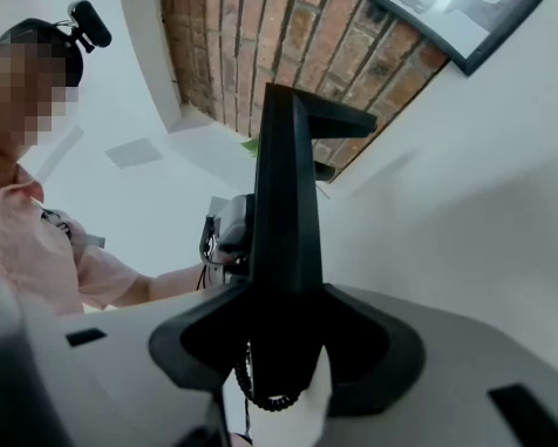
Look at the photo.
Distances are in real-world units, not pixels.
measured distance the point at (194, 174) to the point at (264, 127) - 24.2 inches
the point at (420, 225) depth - 6.5 inches
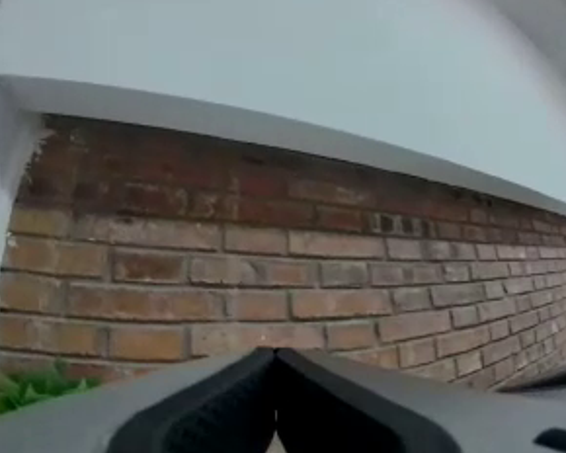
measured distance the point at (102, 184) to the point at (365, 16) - 28.7 inches
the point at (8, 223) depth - 14.3 inches
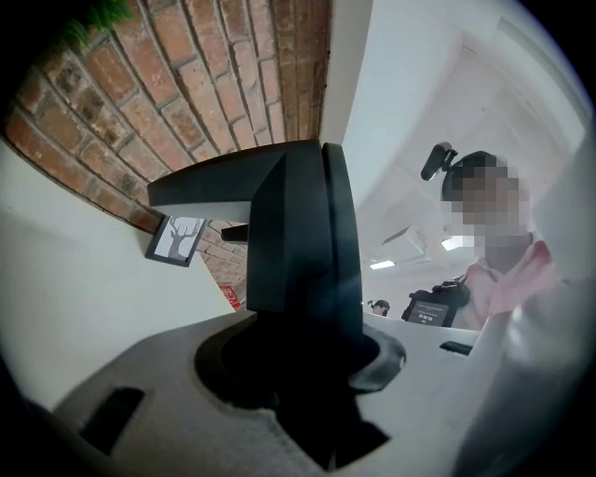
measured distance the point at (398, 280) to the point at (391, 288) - 23.8 inches
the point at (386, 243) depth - 109.7 inches
